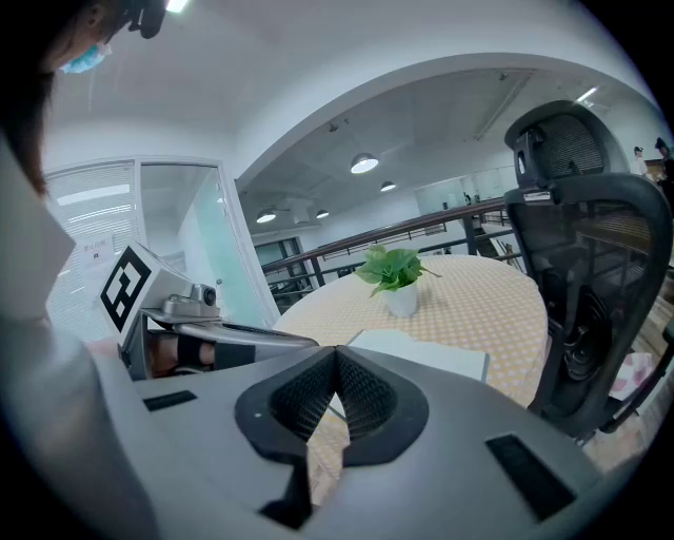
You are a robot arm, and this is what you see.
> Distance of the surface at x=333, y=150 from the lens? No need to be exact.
around 3.2 m
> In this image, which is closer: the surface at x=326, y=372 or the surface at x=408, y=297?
the surface at x=326, y=372
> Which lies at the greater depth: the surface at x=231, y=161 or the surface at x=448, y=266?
the surface at x=231, y=161
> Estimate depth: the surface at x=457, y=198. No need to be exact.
around 4.6 m
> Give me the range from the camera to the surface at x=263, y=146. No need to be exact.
around 1.3 m
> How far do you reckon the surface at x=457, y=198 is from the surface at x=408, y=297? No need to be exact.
around 6.4 m
